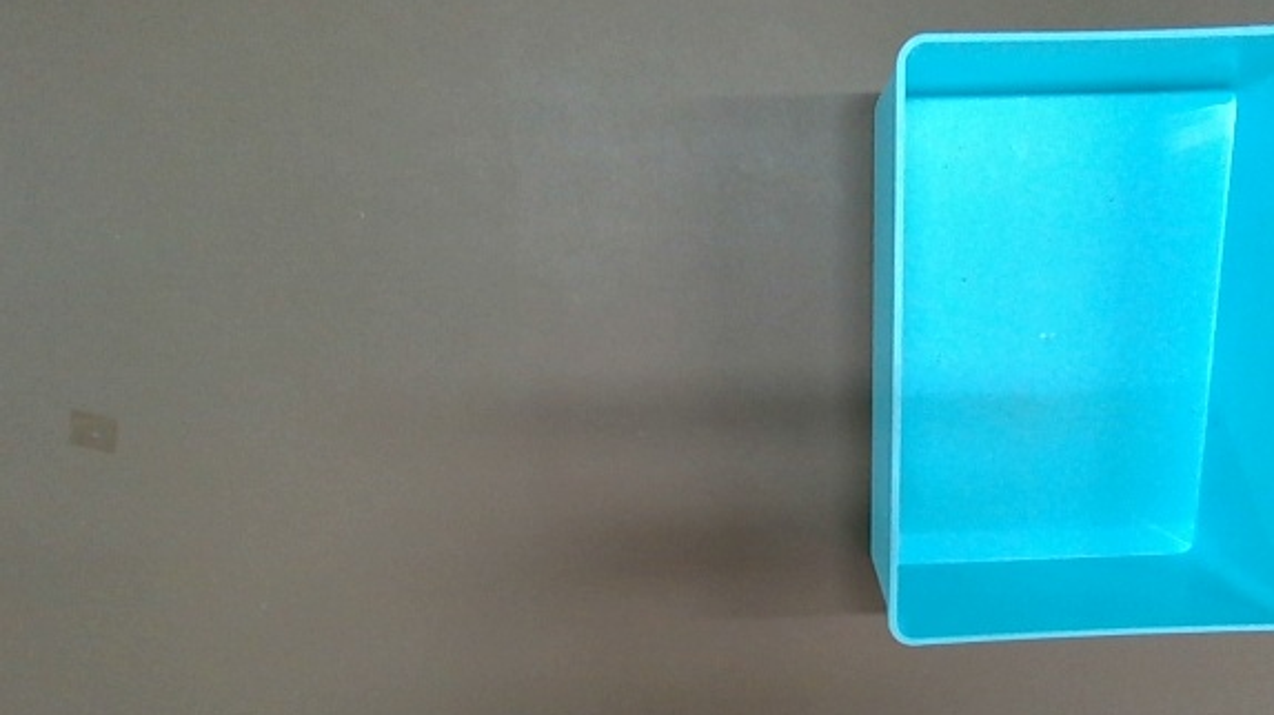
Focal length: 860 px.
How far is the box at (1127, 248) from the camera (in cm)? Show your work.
Actual size ≈ 31.8 cm
Edge pixels: (1127, 34), (1127, 633)
Size in the image = 633 - 34 = 599 px
Distance = focal length * actual size / size in the image = 860 * 31.8 / 599 = 45.7 cm
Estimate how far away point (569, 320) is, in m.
0.538
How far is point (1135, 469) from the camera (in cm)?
56.3
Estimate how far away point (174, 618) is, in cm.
57.5
